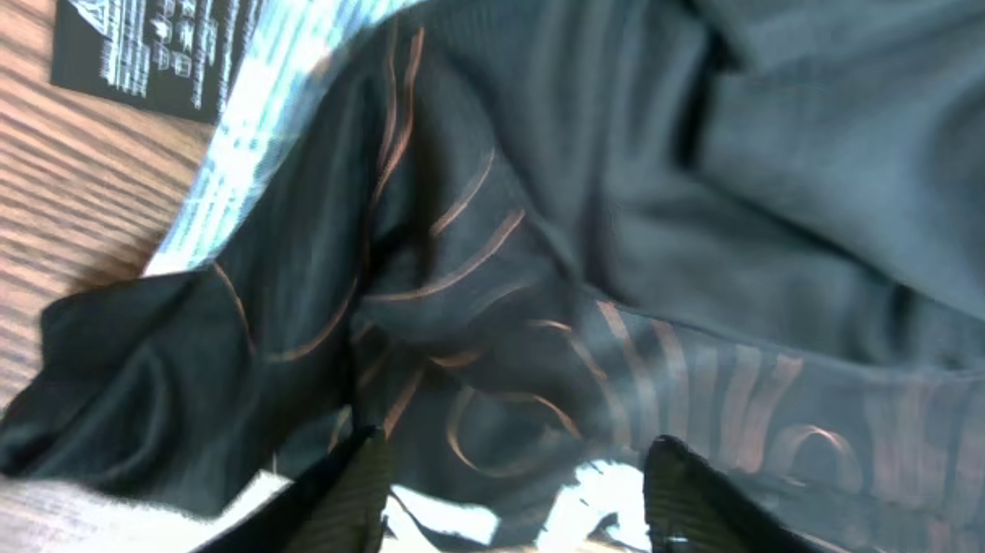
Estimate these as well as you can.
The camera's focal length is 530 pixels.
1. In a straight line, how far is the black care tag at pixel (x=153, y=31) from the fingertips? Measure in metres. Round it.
0.10 m
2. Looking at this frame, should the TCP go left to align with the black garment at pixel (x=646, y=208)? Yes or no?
no
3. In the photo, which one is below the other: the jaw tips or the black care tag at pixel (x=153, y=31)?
the jaw tips
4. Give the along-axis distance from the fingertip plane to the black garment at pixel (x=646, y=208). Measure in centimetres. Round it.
5 cm
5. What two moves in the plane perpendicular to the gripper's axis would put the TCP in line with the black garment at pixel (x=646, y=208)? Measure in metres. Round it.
right by 0.03 m, up by 0.03 m
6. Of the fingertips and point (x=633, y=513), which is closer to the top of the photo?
the fingertips
